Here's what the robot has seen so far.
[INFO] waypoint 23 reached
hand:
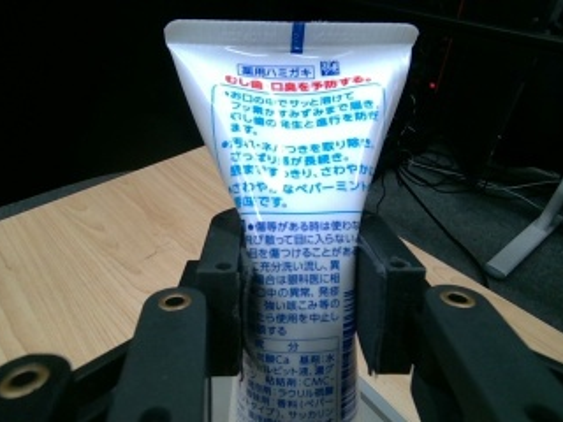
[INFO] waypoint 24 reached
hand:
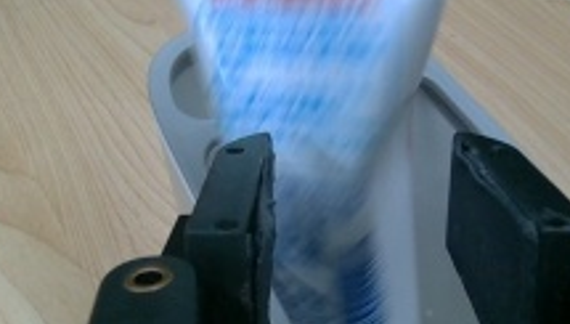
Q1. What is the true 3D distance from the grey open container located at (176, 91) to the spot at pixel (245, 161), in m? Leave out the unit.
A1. 0.069

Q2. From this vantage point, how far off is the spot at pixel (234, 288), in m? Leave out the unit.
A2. 0.073

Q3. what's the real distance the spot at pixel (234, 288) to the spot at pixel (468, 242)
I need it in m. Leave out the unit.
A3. 0.038

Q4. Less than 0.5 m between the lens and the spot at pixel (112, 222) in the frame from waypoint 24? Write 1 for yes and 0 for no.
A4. 1

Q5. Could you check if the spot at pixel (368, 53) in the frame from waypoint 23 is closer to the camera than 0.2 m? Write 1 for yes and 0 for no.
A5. 1

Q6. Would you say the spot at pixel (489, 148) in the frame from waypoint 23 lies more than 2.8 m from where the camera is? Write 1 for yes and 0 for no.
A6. 0

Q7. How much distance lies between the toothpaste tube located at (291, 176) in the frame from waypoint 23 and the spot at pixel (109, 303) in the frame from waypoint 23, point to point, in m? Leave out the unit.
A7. 0.312

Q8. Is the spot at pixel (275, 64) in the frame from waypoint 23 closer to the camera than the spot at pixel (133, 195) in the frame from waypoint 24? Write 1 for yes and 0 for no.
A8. 1

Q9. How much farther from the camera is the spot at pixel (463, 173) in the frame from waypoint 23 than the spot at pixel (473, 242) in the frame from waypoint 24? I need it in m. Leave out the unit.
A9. 1.758

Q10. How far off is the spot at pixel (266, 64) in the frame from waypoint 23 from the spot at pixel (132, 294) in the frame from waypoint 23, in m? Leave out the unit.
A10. 0.314

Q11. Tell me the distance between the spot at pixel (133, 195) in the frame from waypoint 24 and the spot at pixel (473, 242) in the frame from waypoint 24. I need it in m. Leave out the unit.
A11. 0.204

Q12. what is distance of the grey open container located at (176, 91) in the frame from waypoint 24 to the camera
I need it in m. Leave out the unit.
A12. 0.154

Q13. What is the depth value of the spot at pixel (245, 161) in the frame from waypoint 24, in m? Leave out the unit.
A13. 0.091

